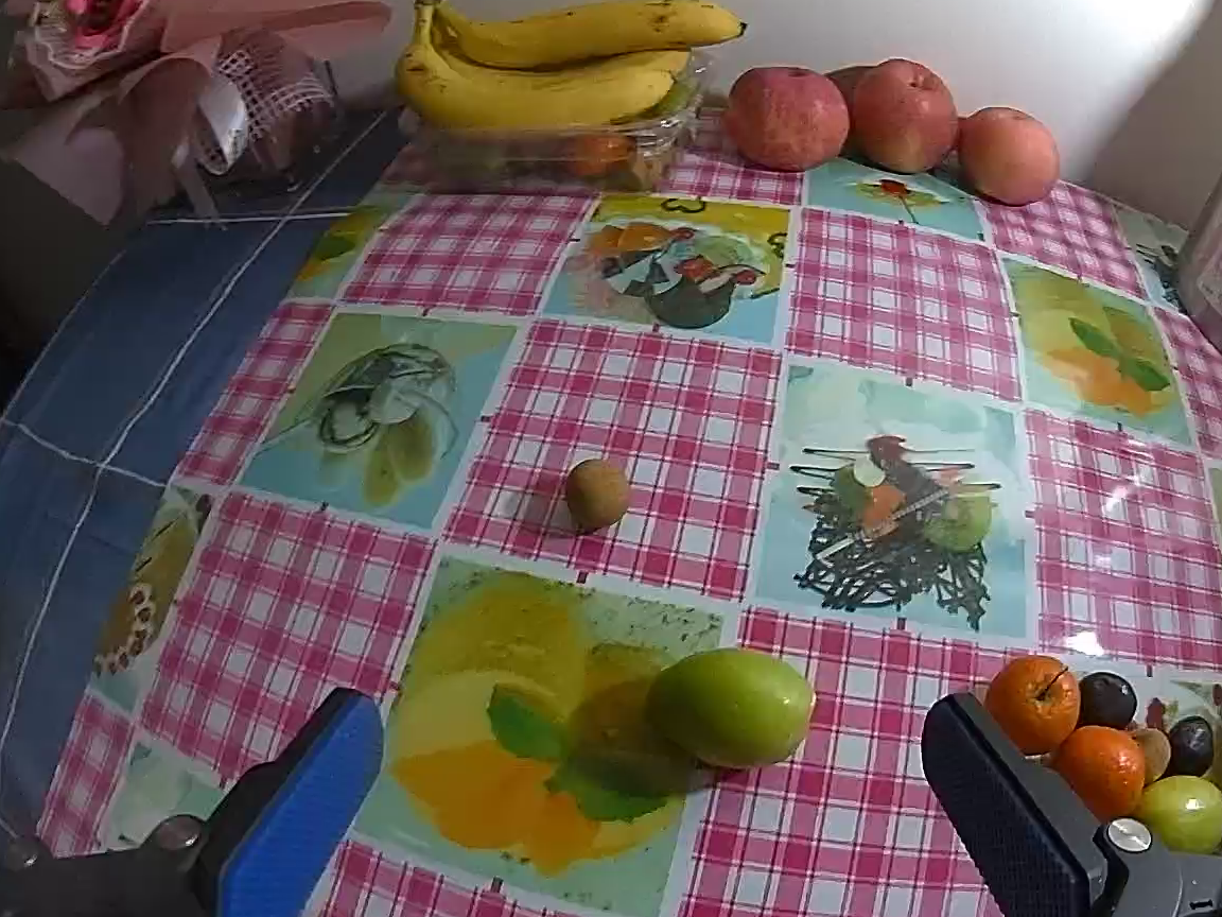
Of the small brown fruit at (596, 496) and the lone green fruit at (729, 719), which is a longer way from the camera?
the small brown fruit

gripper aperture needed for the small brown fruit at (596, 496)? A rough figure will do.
around 26 mm

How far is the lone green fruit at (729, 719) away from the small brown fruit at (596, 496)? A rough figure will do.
around 96 mm

